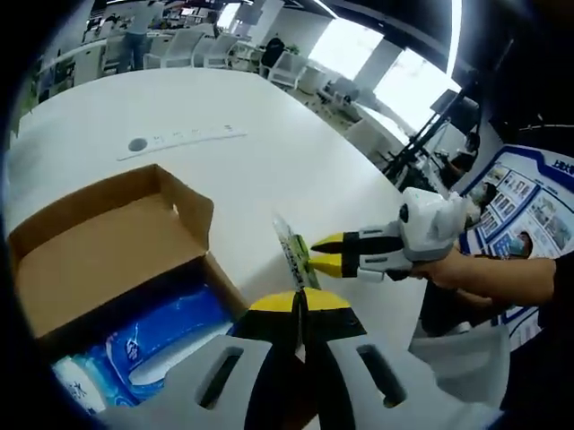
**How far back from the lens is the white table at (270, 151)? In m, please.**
0.408 m

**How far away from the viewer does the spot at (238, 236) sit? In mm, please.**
249 mm

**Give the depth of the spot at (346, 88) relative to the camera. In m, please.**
3.551 m

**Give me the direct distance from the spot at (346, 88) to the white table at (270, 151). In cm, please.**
424.2 cm

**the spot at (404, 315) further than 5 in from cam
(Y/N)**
Y

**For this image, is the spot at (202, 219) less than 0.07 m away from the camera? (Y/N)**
N

